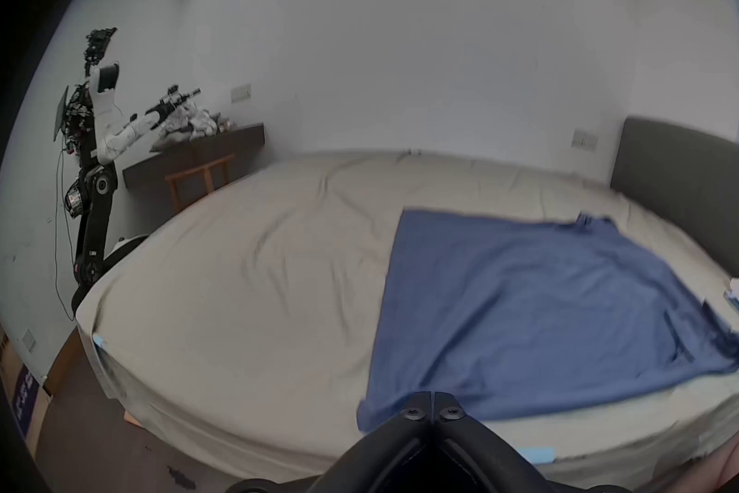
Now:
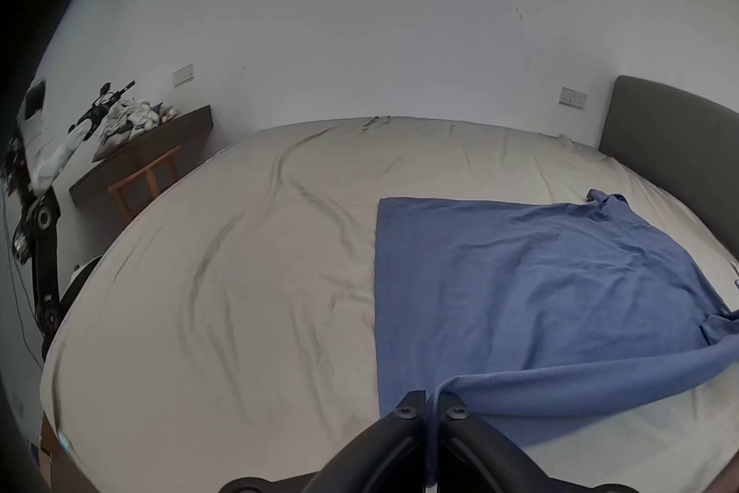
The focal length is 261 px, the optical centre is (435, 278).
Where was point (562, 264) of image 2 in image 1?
[539, 257]
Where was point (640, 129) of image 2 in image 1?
[645, 164]
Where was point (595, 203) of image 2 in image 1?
[581, 221]
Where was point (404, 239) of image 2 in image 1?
[418, 232]
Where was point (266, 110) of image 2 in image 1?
[313, 135]
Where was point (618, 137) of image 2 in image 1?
[627, 174]
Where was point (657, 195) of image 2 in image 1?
[656, 223]
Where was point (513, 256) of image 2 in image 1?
[499, 249]
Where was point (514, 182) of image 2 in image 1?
[515, 204]
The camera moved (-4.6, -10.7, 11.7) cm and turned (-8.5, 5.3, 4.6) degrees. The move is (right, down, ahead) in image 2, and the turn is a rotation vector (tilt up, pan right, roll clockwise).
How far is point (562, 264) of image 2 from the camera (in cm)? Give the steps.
Match in image 1: (539, 257)
Lens distortion: too large to triangulate
Estimated depth ≈ 37.8 cm
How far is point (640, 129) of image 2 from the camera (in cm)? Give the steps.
Match in image 1: (645, 164)
Lens distortion: too large to triangulate
Estimated depth ≈ 90.0 cm
